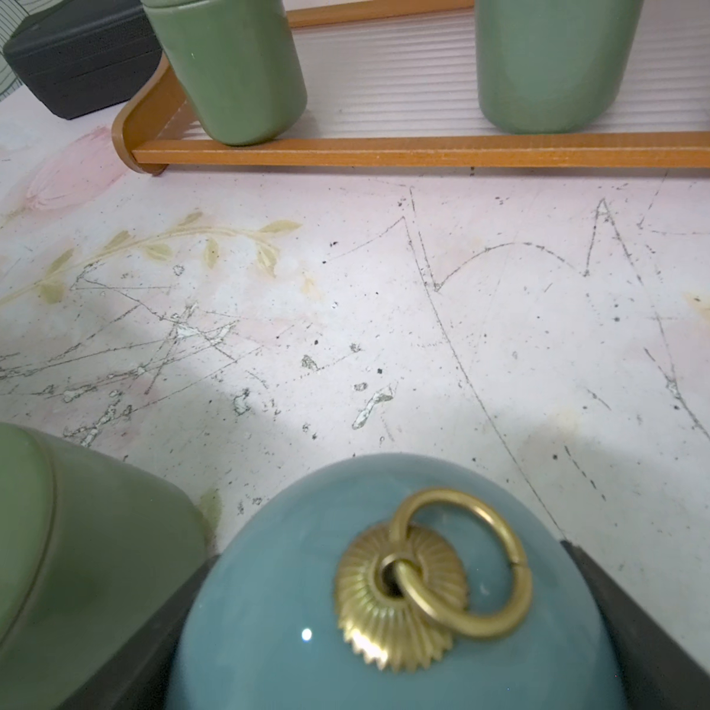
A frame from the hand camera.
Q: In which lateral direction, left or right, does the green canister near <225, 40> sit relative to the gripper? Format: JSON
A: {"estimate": "left"}
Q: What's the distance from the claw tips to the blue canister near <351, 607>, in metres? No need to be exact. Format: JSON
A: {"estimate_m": 0.04}
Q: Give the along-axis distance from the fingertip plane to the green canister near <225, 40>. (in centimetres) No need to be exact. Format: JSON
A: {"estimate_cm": 20}
